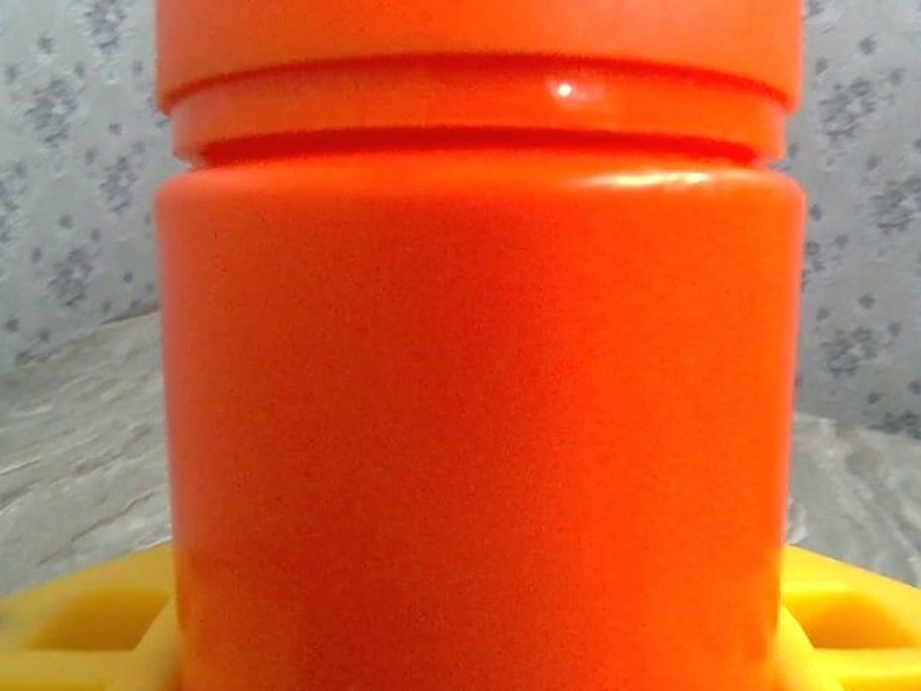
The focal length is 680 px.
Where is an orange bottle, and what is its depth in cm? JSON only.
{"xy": [480, 236], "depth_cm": 4.3}
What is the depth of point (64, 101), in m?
0.500
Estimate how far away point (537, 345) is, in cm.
4.5
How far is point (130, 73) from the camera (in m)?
0.553
